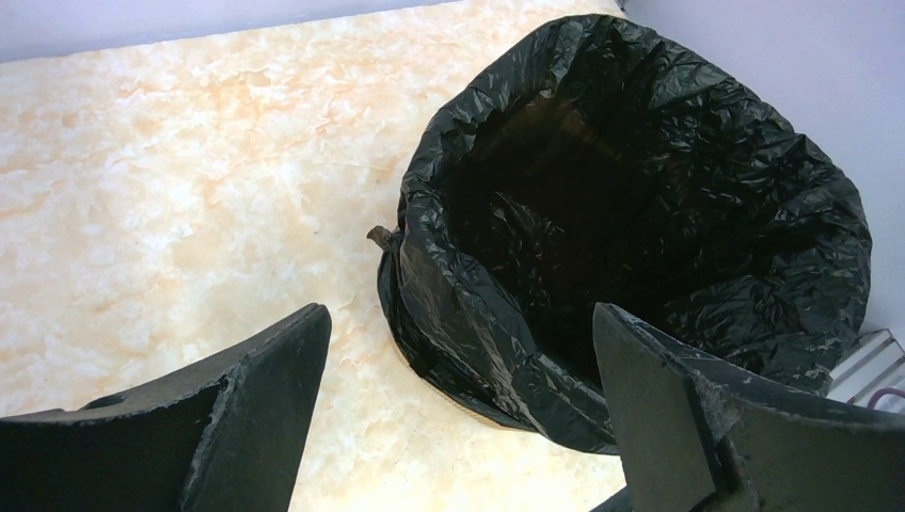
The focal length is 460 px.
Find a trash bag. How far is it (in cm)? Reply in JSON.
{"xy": [614, 184], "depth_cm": 41.4}
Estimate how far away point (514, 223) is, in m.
0.477
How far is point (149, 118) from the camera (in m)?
0.519
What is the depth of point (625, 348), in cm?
12.1
